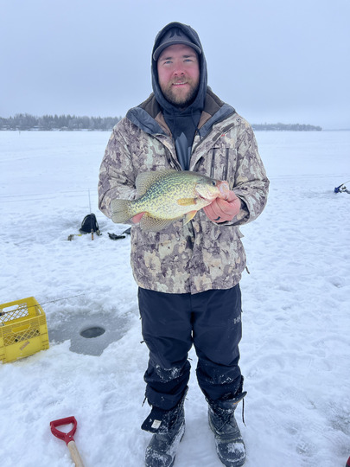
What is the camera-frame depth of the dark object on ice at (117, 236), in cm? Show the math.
Edge pixels: (108, 235), (125, 237)
Physical size across the line of sight ~ 39.9 cm
Apparent size = sqrt((125 - 108)**2 + (237 - 235)**2) = 17 px
Focal length ~ 330 px
Depth = focal length * physical size / apparent size = 330 * 39.9 / 17 = 774.5 cm
